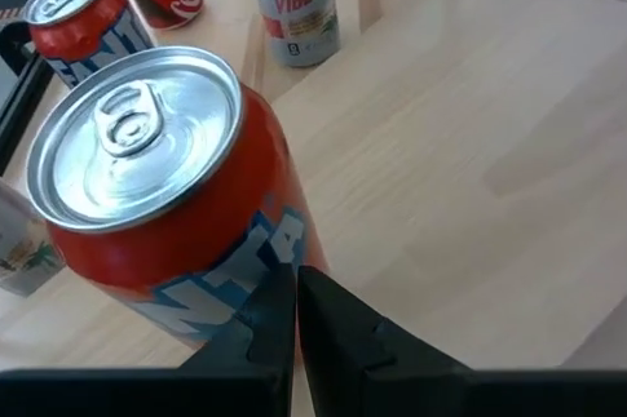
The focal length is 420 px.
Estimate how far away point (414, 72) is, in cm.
24.6
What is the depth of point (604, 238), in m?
0.171
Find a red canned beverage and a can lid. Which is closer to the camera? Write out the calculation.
Red canned beverage: at (88, 31), depth ≈ 24.5 cm
Can lid: at (137, 136), depth ≈ 9.6 cm
Depths: 9.6 < 24.5
Answer: can lid
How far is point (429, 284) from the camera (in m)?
0.180
